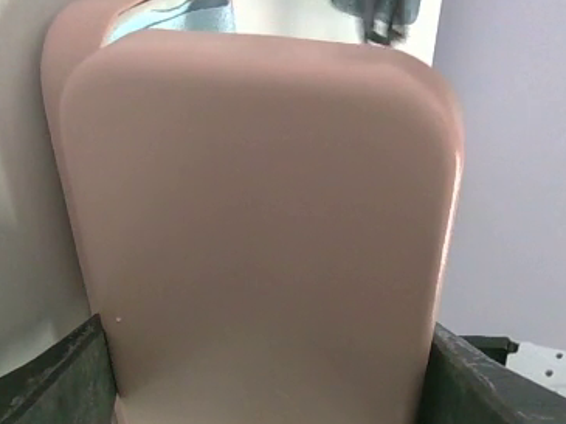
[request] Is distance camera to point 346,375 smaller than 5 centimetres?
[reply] No.
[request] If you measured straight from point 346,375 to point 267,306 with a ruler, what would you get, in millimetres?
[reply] 21 millimetres.
